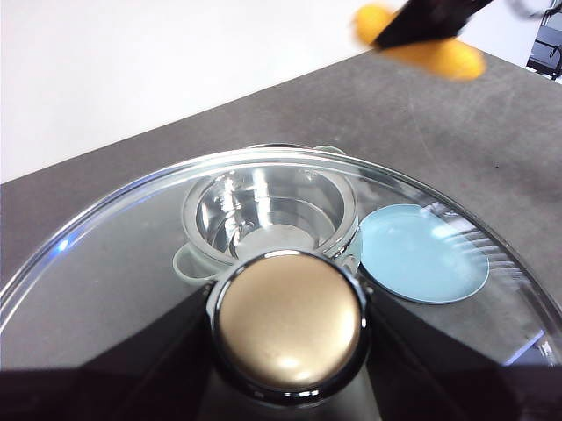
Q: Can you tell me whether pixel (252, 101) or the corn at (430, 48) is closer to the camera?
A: the corn at (430, 48)
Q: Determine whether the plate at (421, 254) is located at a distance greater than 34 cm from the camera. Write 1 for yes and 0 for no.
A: 1
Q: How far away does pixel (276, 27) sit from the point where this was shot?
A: about 91.8 cm
